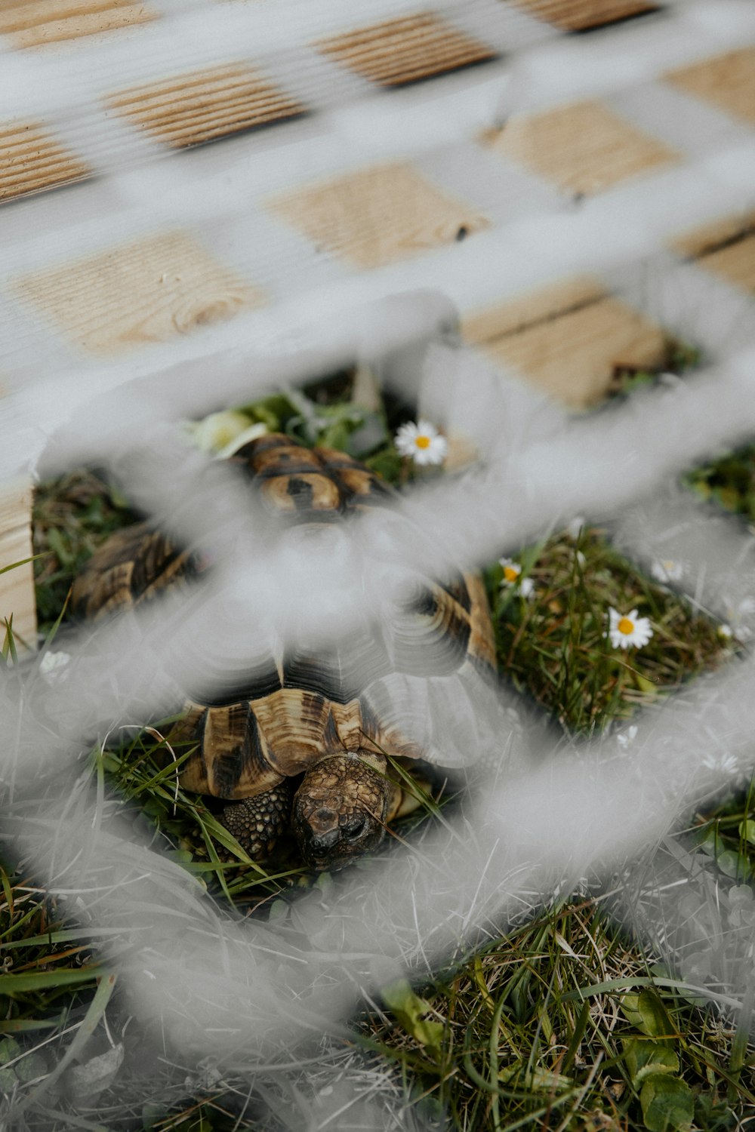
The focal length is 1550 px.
1. Give your best guess for how wide the tortoise shell at <303, 678> is. In meters, please. Use a full sentence.
The true width of the tortoise shell at <303, 678> is 0.139 metres.
